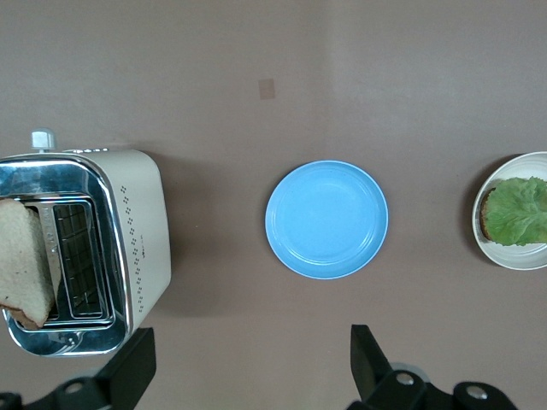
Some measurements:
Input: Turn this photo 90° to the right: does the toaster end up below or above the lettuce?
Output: Above.
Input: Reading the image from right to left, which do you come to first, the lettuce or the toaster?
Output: The lettuce.
